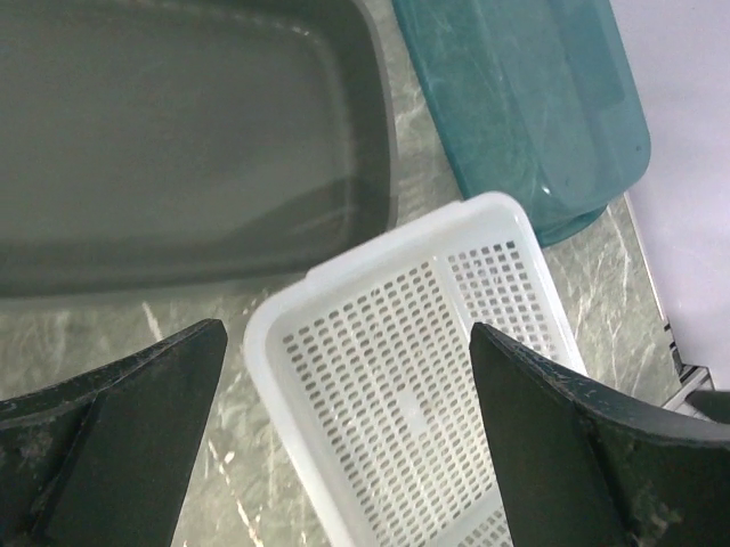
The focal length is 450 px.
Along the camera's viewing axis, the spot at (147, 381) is 9.7 cm out.
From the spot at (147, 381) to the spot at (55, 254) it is 29.4 cm.
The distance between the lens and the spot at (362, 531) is 41.8 cm.
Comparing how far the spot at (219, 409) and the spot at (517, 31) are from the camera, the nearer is the spot at (219, 409).
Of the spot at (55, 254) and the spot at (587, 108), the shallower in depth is the spot at (55, 254).
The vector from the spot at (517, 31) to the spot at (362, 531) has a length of 58.4 cm.
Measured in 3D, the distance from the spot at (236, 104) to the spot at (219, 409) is 26.1 cm.
